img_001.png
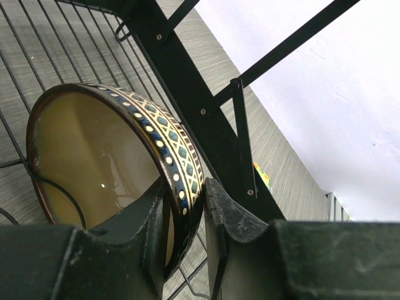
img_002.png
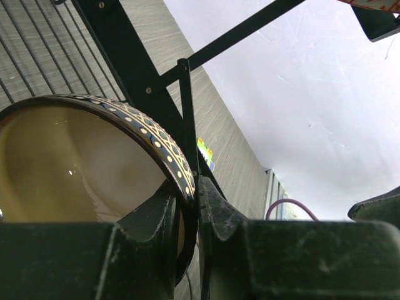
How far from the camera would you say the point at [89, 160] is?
6.1 inches

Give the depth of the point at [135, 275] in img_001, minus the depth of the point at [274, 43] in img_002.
-19.2 inches

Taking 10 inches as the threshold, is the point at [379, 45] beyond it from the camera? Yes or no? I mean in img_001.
Yes

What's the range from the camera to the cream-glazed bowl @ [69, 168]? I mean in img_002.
6.1 inches

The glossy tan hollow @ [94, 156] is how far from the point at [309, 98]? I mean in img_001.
20.1 inches

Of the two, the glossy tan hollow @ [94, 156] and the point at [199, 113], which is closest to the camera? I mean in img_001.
The glossy tan hollow @ [94, 156]

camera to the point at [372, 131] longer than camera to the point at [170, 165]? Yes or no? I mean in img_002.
Yes

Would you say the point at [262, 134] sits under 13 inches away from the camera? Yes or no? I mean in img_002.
No

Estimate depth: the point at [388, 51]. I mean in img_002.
20.0 inches

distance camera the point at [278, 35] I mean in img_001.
21.5 inches

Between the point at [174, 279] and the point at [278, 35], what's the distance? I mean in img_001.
19.7 inches

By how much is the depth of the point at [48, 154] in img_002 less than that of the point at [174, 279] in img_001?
3.0 inches

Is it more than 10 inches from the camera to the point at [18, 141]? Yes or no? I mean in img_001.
No

